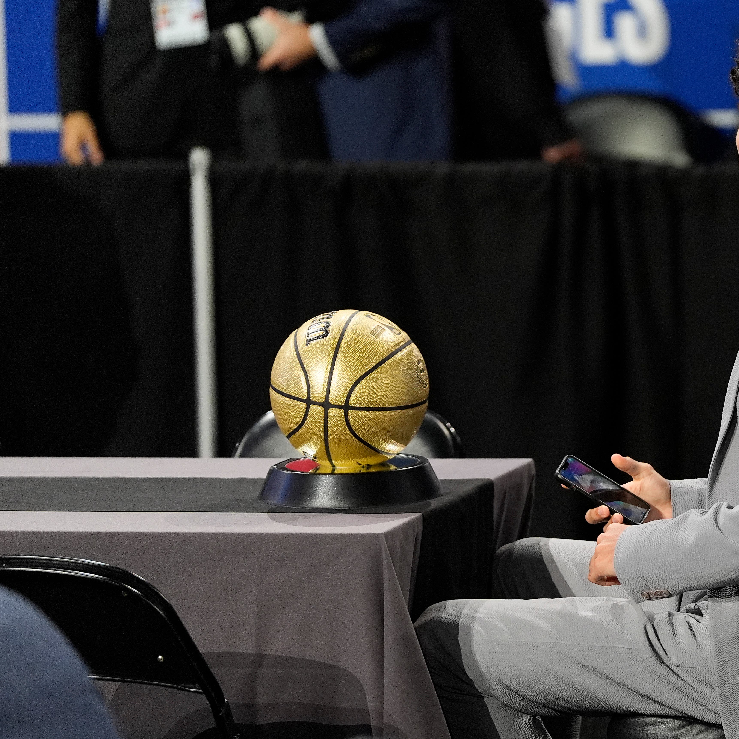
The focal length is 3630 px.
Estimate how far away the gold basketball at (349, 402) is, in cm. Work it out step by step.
Edges: (349, 309), (349, 472)
Actual span ≈ 23.3 cm
Apparent span = 472 − 309 = 163 px
Distance = focal length × actual span / apparent span = 3630 × 23.3 / 163 = 518.9 cm
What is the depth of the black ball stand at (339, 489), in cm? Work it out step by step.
Edges: (261, 489), (439, 481)
Actual span ≈ 25.7 cm
Apparent span = √((439 − 261)² + (489 − 481)²) = 178 px
Distance = focal length × actual span / apparent span = 3630 × 25.7 / 178 = 524.1 cm
